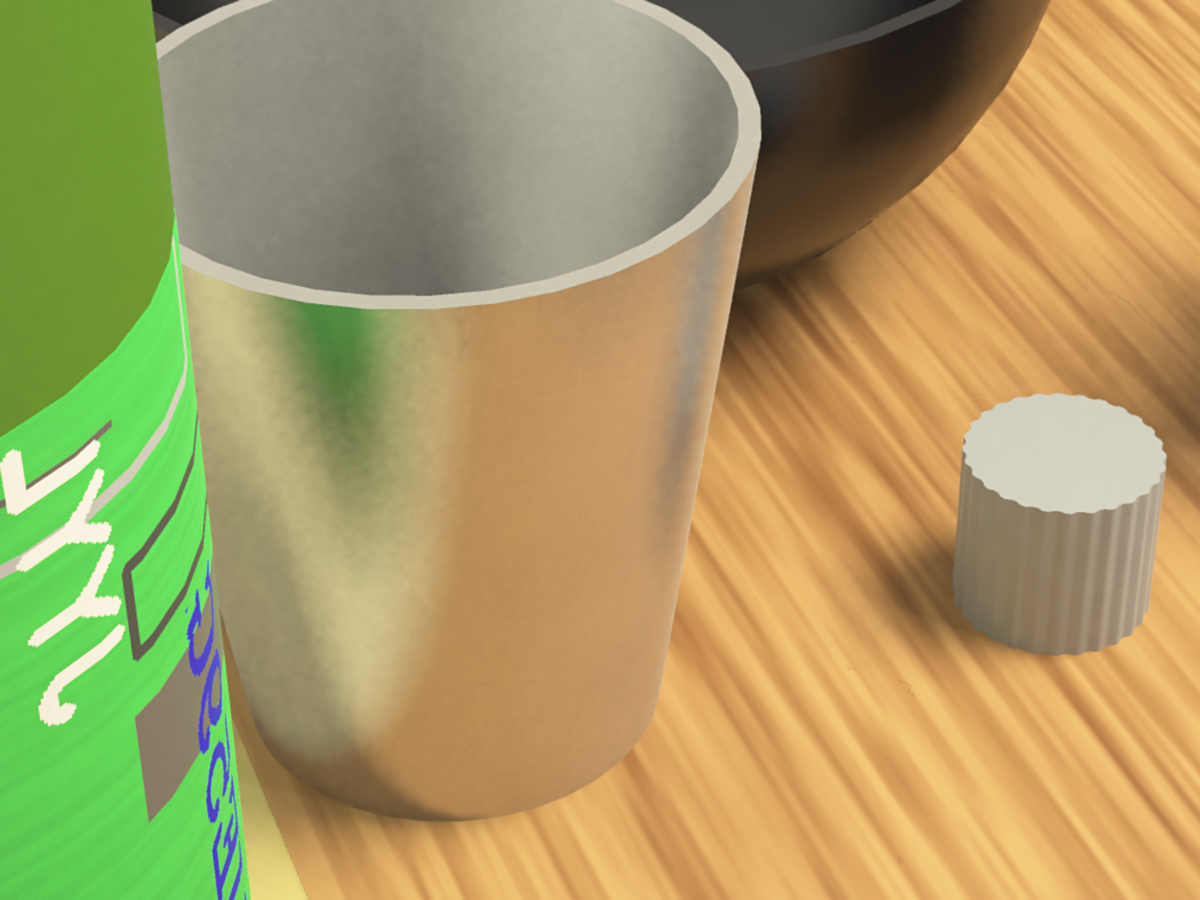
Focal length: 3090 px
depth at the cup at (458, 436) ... 0.397m
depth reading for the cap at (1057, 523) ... 0.465m
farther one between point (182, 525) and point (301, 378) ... Point (301, 378)
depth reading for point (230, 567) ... 0.434m
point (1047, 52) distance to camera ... 0.633m
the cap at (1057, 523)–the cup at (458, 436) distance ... 0.111m
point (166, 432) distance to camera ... 0.292m
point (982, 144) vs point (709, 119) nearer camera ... Point (709, 119)
